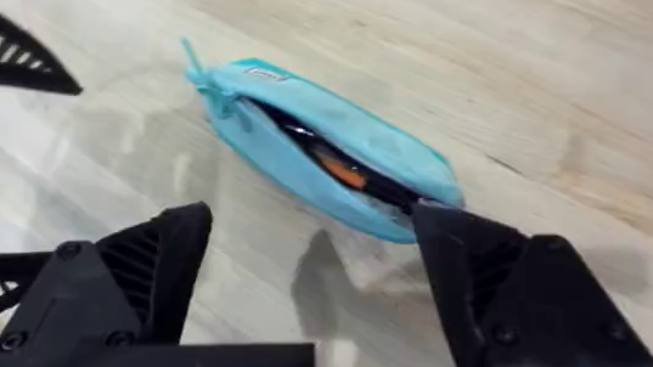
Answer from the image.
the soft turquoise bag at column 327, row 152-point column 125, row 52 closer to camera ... The soft turquoise bag at column 327, row 152
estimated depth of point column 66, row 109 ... 456 millimeters
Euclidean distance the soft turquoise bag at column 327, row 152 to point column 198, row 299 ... 191 millimeters
